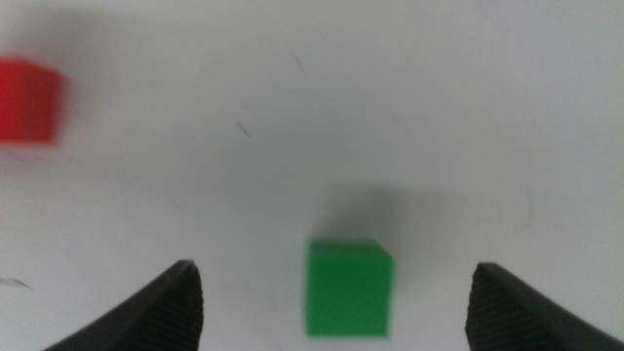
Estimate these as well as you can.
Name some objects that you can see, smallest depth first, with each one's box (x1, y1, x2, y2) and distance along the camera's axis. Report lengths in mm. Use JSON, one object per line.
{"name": "green cube", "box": [305, 241, 393, 336], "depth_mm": 245}
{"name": "red cube", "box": [0, 58, 63, 144], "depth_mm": 265}

